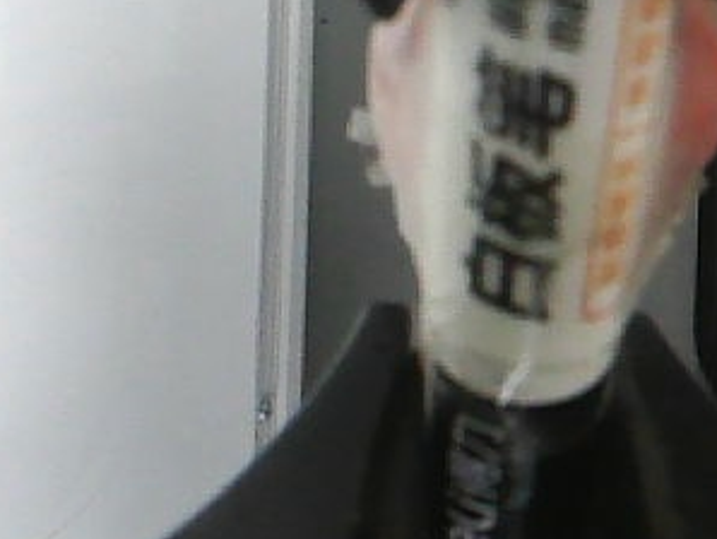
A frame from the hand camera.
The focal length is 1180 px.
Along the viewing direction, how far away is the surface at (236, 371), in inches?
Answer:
Around 14.8 in.
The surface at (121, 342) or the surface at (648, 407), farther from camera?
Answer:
The surface at (121, 342).
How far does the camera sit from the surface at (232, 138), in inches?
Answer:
Around 14.3 in.
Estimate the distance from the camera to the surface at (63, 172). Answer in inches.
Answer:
Around 12.8 in.
